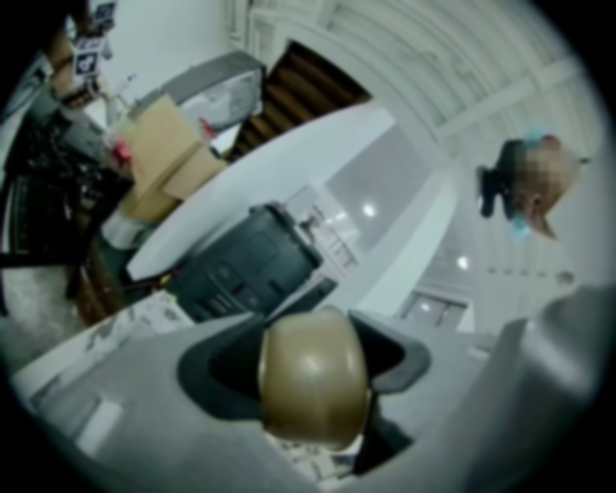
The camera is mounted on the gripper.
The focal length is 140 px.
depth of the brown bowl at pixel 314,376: 7.0 centimetres
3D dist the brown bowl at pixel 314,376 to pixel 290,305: 122.6 centimetres
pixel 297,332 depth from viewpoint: 9.2 centimetres
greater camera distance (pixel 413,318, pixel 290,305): pixel 413,318
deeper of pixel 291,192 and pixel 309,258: pixel 291,192
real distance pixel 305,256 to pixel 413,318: 674.4 centimetres
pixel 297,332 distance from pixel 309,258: 77.6 centimetres
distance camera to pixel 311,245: 81.1 centimetres
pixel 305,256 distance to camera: 85.4 centimetres
